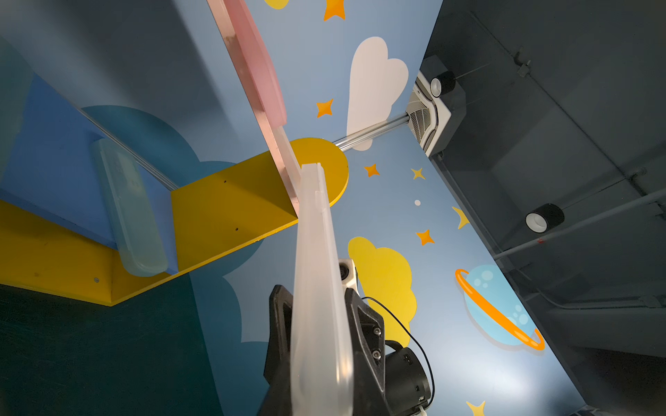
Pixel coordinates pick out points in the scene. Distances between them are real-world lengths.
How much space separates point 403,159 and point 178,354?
3.002 ft

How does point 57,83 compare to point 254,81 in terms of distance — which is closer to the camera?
point 254,81

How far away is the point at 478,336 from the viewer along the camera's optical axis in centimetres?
71.9

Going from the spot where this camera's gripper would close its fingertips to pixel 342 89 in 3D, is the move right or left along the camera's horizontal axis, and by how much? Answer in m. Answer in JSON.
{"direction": "right", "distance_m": 0.043}

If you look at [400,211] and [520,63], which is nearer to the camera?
[400,211]

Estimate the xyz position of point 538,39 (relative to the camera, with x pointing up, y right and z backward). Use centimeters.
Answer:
(154.4, 185.0, -205.8)

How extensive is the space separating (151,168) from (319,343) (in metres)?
0.720

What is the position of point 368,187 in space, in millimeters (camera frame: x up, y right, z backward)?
(135, 152, -879)

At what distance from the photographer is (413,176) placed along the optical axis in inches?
34.74

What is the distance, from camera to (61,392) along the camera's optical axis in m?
0.326

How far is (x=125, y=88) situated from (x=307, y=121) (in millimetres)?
447

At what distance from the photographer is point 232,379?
2.279 ft

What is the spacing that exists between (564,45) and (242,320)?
3035mm

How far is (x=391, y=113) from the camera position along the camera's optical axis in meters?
0.896

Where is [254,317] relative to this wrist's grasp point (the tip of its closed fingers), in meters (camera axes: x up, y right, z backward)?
(-0.229, -0.244, -0.675)

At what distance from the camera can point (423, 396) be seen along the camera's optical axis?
0.258m

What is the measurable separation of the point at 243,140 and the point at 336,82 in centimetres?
31.7

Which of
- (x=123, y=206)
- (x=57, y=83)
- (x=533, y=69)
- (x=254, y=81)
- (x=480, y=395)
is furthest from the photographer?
(x=533, y=69)

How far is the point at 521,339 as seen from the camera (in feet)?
2.327

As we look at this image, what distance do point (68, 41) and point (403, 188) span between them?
872 millimetres

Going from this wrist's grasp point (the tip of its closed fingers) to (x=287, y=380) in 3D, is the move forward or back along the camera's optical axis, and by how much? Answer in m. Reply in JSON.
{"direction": "back", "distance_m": 0.018}

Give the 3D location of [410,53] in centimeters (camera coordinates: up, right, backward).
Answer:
(47.7, 24.3, -68.7)

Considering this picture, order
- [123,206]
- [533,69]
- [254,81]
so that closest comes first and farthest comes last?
1. [254,81]
2. [123,206]
3. [533,69]

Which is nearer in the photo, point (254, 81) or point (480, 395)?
point (254, 81)

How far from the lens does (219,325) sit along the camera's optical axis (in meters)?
0.739

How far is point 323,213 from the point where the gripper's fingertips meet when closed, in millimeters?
78

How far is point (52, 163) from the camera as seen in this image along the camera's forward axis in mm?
287
